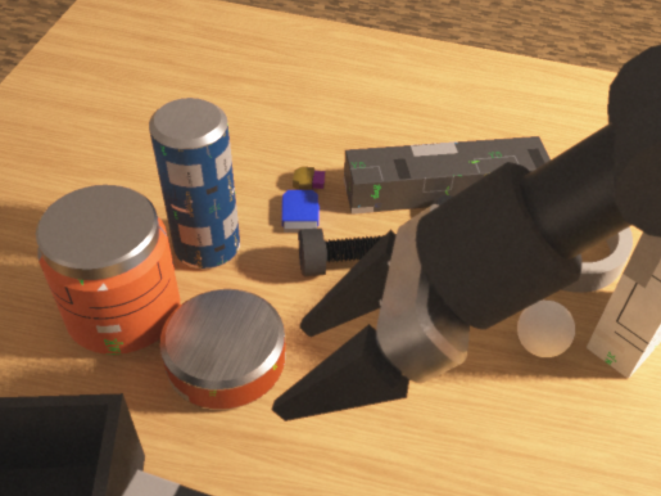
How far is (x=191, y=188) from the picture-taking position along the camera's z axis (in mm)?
542

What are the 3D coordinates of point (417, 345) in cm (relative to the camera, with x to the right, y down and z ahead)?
(4.1, 4.5, 34.7)

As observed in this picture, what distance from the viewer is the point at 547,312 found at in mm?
537

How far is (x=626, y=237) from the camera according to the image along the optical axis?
615mm

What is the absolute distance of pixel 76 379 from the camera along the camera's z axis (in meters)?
0.545

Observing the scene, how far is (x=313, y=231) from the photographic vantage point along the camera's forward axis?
593 mm

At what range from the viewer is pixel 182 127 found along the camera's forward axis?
20.55 inches

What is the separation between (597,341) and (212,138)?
319mm

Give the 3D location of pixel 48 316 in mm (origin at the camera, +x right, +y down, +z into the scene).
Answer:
(-209, 51, 581)

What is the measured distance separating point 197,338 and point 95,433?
92mm

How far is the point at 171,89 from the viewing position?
76.7cm

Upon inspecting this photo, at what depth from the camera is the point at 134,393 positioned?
53.8cm

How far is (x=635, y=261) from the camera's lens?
1.591 feet

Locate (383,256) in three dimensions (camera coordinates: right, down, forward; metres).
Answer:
(0.030, 0.005, 0.428)
